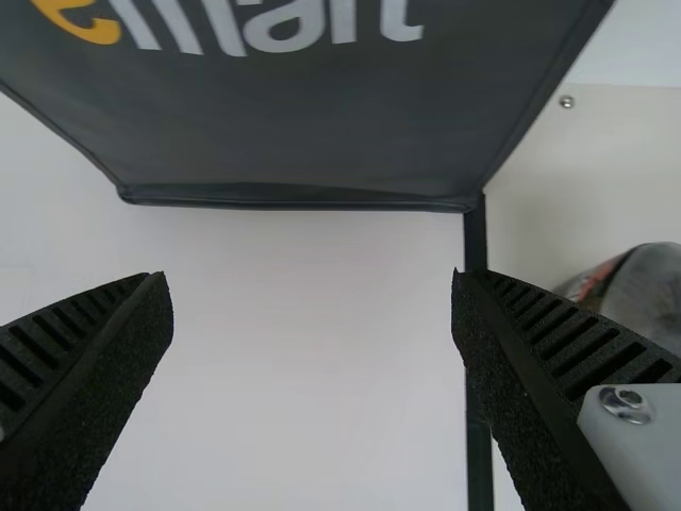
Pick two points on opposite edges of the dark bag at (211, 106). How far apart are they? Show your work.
True size ~ 28.8 cm
Opposite edges: (21, 106), (543, 106)
Size in the image = 543 - 21 = 522 px
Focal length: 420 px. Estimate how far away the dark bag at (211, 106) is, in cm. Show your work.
Distance from the camera = focal length * true size / size in the image = 420 * 28.8 / 522 = 23.2 cm
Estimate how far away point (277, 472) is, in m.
0.289
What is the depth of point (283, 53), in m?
0.170
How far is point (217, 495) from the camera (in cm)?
28.5
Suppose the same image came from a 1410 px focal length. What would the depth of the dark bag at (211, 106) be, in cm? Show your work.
Distance from the camera = focal length * true size / size in the image = 1410 * 28.8 / 522 = 77.8 cm
